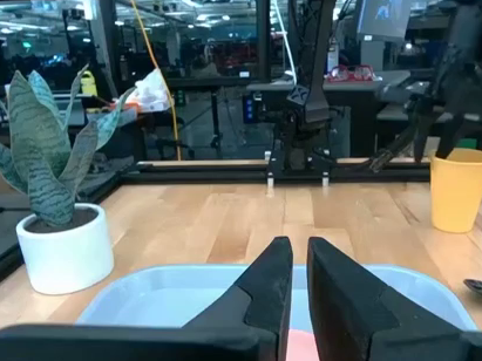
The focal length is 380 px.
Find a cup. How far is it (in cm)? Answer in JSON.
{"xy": [460, 172], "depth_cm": 50.5}
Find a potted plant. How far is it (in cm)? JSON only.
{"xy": [63, 232], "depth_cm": 41.0}
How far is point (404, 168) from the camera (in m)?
0.78
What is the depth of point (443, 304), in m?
0.37
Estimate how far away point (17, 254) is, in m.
0.49
